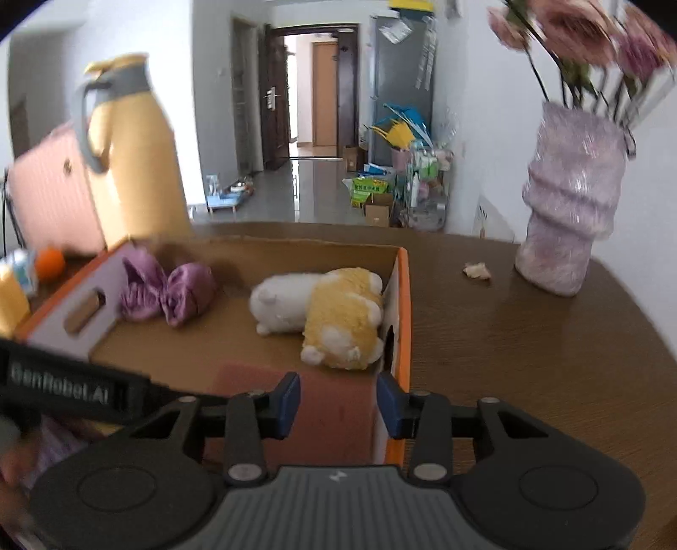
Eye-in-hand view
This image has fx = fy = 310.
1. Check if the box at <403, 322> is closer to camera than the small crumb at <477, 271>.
yes
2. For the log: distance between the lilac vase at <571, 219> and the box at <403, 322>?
Around 0.26 m.
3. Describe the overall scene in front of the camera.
A dark brown table holds an open box with plush toys and shiny purple fabric inside, along with a yellow jug and a vase of dusty pink flowers. Behind it, a shiny-floored hallway with assorted items along the side leads to an open dark door. Black gripper jaws are visible in the foreground.
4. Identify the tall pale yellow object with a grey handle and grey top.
It is a jug, likely an insulated one for holding drinks.
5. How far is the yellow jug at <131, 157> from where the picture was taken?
About 0.28 m from the camera.
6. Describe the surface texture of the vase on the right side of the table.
The vase has a wrinkled, glossy surface with bulging horizontal ridges.
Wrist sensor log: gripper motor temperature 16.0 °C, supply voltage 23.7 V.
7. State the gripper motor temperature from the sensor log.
The gripper motor temperature is 16.0 °C.
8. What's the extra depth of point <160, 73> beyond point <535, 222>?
I'd say 1.42 m.
